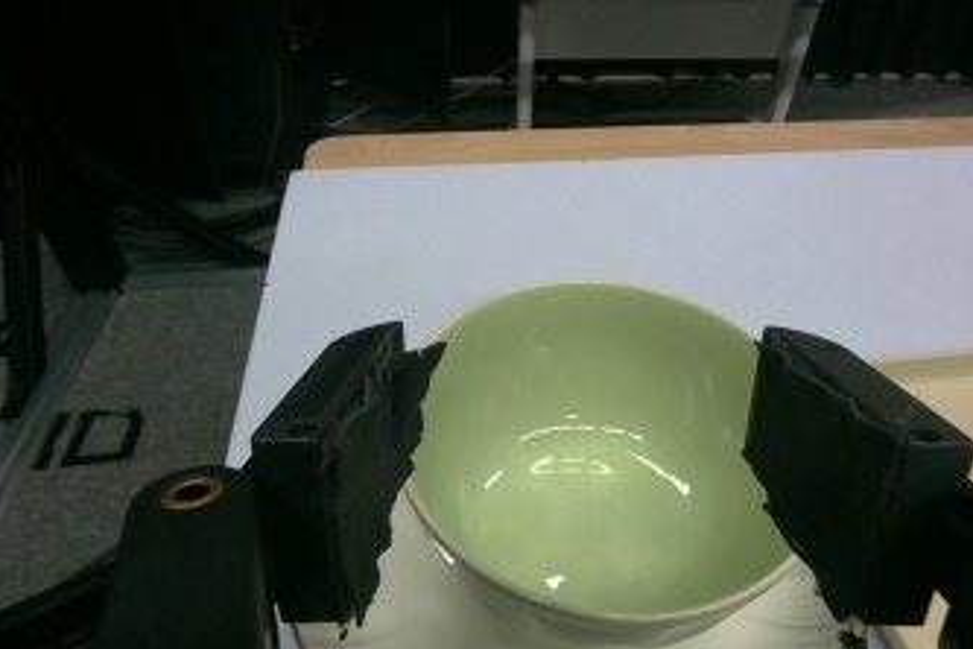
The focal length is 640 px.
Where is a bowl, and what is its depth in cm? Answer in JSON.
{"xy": [585, 492], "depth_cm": 22.6}
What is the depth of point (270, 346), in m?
0.299
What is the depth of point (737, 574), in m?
0.181
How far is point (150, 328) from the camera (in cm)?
125.0
